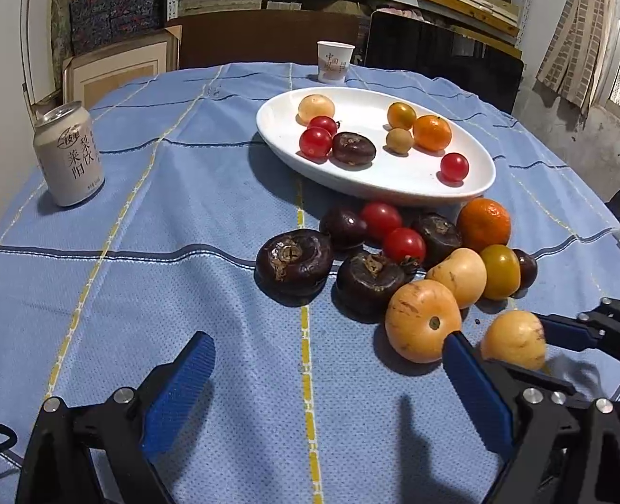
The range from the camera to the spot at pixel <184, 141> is 29.3 cm.
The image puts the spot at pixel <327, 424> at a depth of 12.0 cm.
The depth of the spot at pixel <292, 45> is 109.5 cm.
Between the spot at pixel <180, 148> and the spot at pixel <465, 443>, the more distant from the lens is the spot at pixel <180, 148>.
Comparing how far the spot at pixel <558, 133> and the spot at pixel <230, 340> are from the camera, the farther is the spot at pixel <558, 133>.
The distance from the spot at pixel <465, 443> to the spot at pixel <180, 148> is 34.6 cm.
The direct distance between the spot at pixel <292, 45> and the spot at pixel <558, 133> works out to 149.1 cm.
